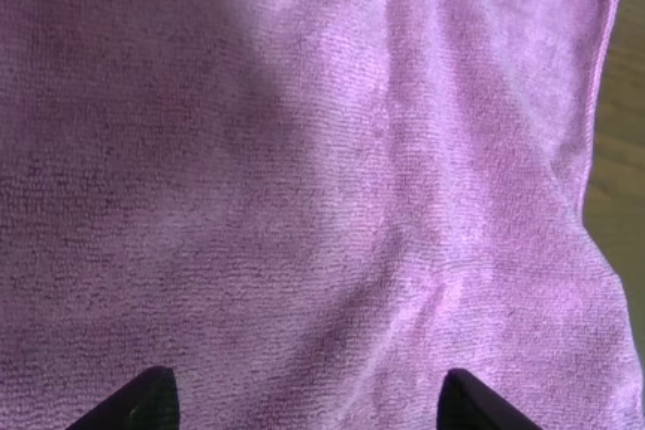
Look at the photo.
Measured at the fingertips, my distance to the purple cloth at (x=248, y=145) is 9.6 centimeters.
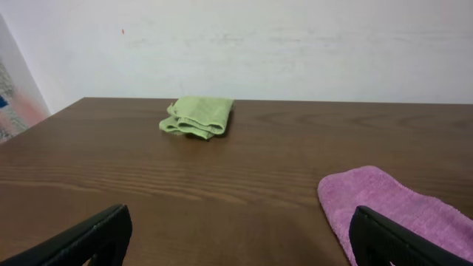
Measured at the fingertips, my distance to the green cloth at (x=199, y=113) is 40.2 centimeters.
